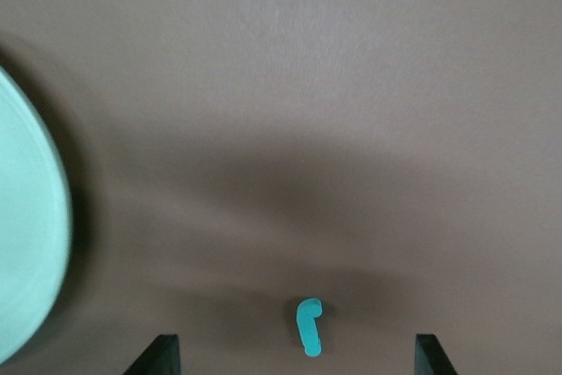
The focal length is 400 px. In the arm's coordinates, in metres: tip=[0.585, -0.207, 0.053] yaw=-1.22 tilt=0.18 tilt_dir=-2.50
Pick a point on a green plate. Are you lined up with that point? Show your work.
Green plate: pixel (30, 205)
Going straight down, the gripper lands at: (299, 274)
Error right in the image ≈ -0.135 m
Error up in the image ≈ 0.048 m
Image right, in the arm's axes = (cos(yaw), sin(yaw)) = (cos(-1.22), sin(-1.22)) = (0.344, -0.939)
Image up, in the arm's axes = (-sin(yaw), cos(yaw)) = (0.939, 0.344)
Move = error right × image right + error up × image up = -0.135 × (0.344, -0.939) + 0.048 × (0.939, 0.344) = (-0.001, 0.143) m
New position = tip + move = (0.585, -0.207) + (-0.001, 0.143) = (0.584, -0.064) m
Length of the move = √((-0.001)² + 0.143²) = 0.143 m
Lined up (within 0.02 m)? 0.143 ≥ 0.02, so no
